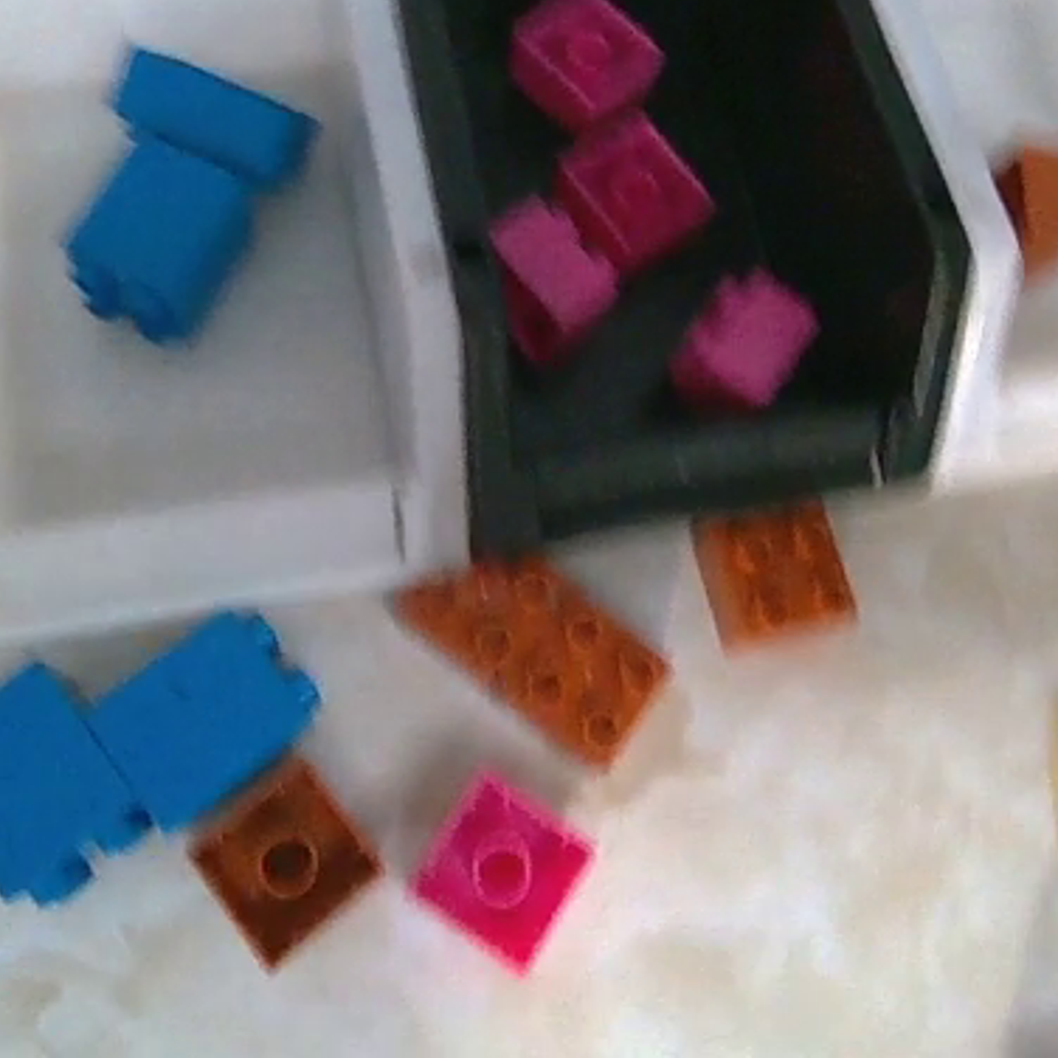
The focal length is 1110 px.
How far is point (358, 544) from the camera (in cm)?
25.4
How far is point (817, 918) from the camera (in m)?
0.272
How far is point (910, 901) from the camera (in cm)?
27.6
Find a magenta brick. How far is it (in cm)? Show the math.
Position in the image: (749, 333)
Endpoints: (703, 406), (784, 285)
Size in pixels = √((784 - 703)² + (406 - 285)²) = 146 px
Physical size ≈ 3.9 cm
Depth = focal length × physical size / size in pixels = 1110 × 3.9 / 146 = 29.7 cm
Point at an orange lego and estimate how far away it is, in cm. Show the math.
Position in the image: (513, 623)
Endpoints: (457, 577), (638, 722)
Size in pixels = √((638 - 457)² + (722 - 577)²) = 232 px
Physical size ≈ 5.5 cm
Depth = focal length × physical size / size in pixels = 1110 × 5.5 / 232 = 26.3 cm
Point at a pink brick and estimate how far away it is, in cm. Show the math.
Position in the image: (507, 862)
Endpoints: (465, 926), (543, 812)
Size in pixels = √((543 - 465)² + (926 - 812)²) = 138 px
Physical size ≈ 2.9 cm
Depth = focal length × physical size / size in pixels = 1110 × 2.9 / 138 = 23.3 cm
